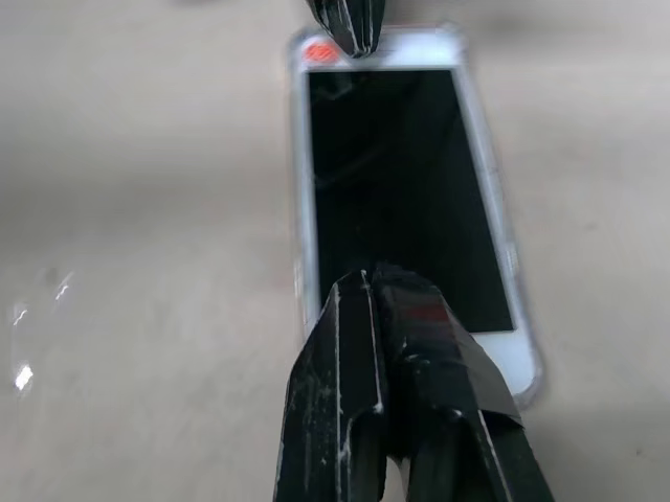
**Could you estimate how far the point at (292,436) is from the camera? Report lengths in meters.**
0.057

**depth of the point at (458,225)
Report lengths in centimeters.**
11.4

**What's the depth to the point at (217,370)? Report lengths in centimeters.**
10.2

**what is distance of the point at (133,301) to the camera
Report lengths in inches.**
4.2

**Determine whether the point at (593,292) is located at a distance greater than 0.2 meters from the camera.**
No.

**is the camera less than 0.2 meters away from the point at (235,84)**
Yes.

